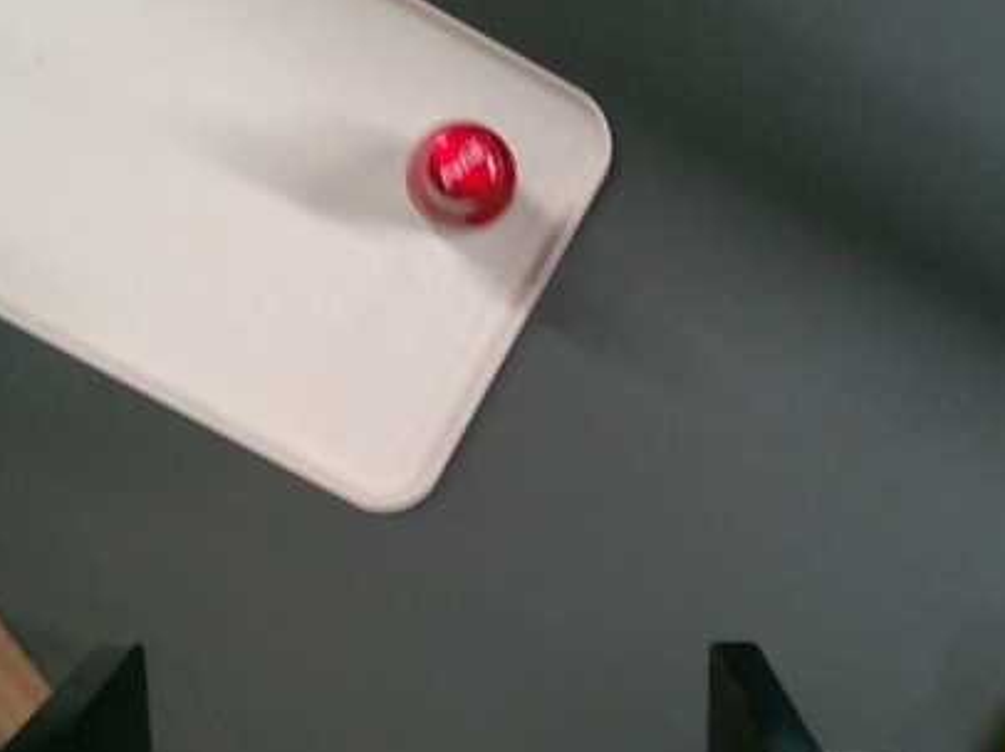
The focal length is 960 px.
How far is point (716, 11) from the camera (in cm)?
54.8
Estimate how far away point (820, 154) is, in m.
0.56
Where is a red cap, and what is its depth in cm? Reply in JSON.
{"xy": [461, 166], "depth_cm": 43.3}
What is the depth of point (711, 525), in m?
0.57
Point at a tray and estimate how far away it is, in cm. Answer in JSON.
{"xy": [144, 110], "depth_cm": 53.6}
